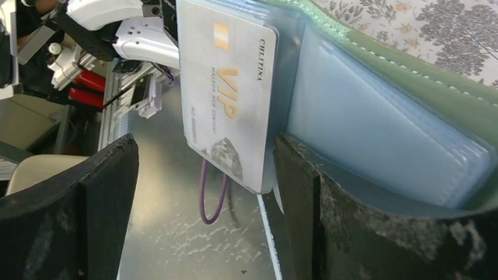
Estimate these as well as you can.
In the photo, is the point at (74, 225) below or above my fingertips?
Below.
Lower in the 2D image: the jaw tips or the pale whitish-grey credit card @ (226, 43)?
The jaw tips.
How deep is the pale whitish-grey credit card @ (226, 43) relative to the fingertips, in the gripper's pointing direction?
Around 2.1 centimeters.
